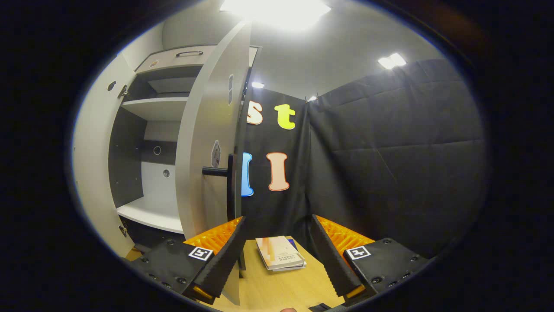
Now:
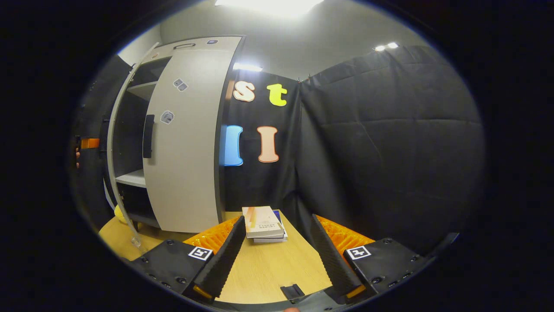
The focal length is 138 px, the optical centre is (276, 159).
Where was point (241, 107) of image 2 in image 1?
[249, 131]
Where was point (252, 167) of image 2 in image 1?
[262, 196]
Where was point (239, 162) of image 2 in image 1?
[250, 192]
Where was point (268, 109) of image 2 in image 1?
[277, 133]
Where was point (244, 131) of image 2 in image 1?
[253, 158]
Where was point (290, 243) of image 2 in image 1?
[309, 269]
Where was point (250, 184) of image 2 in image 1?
[260, 213]
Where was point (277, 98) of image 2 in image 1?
[286, 120]
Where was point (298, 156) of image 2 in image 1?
[309, 182]
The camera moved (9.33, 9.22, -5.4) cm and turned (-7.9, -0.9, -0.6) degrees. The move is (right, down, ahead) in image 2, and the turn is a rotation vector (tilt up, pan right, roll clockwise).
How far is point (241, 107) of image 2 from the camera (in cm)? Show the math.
Same point in image 1: (249, 131)
Lens distortion: too large to triangulate
Depth by eye ≈ 99.8 cm
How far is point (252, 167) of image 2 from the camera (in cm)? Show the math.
Same point in image 1: (262, 196)
Lens distortion: too large to triangulate
Depth by eye ≈ 102.1 cm
